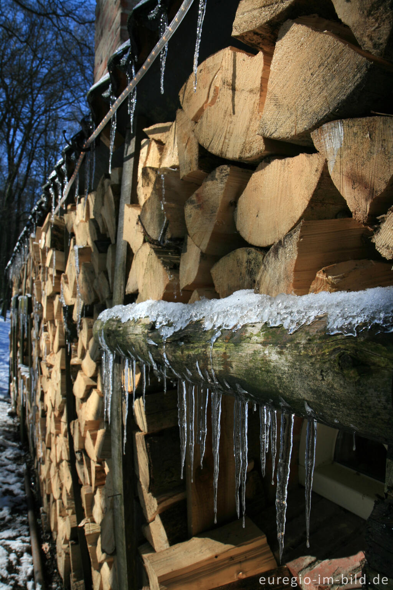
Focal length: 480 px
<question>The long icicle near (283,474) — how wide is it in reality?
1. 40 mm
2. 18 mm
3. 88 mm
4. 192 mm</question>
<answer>2</answer>
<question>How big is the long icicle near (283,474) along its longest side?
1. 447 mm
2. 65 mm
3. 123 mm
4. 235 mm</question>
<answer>4</answer>
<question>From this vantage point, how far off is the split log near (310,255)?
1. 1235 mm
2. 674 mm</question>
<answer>2</answer>
